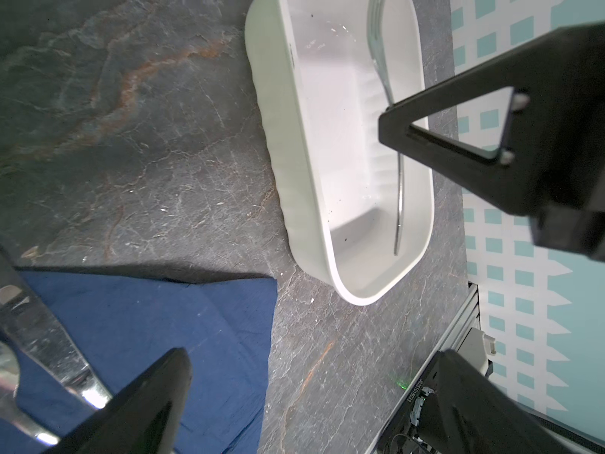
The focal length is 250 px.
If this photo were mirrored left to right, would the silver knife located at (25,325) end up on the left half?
no

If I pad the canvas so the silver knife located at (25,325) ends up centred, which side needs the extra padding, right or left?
left

